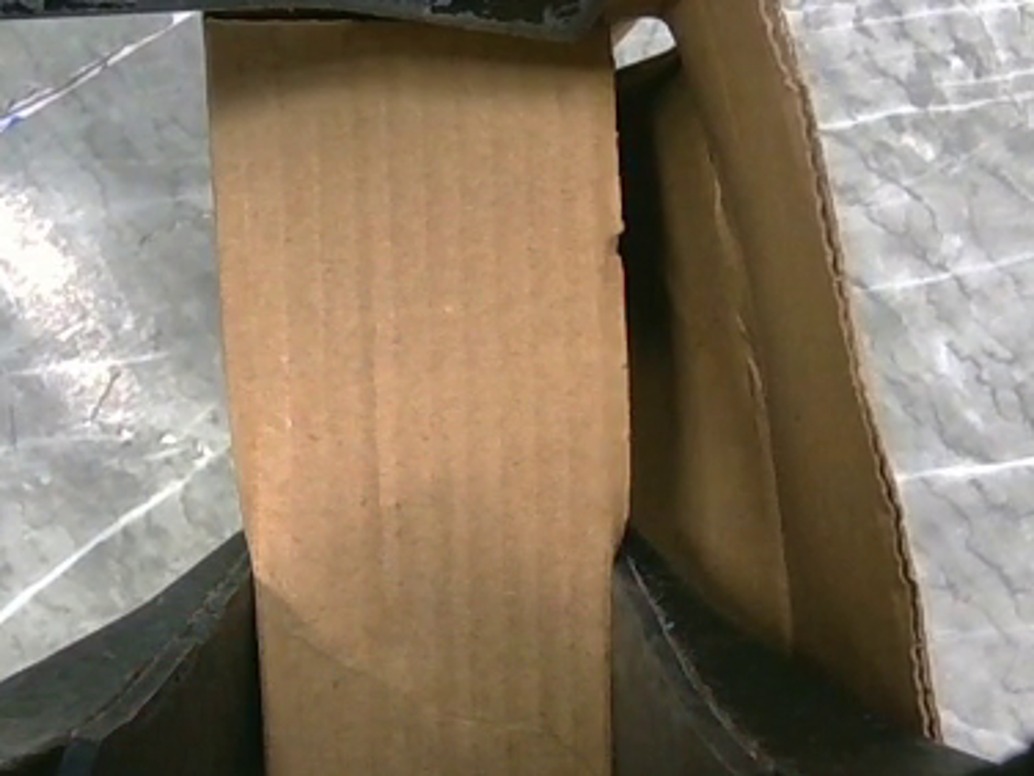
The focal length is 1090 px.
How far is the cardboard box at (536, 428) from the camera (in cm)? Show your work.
True size: about 6.6 cm
Edges: (238, 451), (866, 404)
Apparent size = sqrt((866 - 238)^2 + (451 - 404)^2) = 630 px
Depth = focal length * true size / apparent size = 1090 * 6.6 / 630 = 11.4 cm
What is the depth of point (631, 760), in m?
0.11
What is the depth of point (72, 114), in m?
0.21
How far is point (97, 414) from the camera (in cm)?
21.7
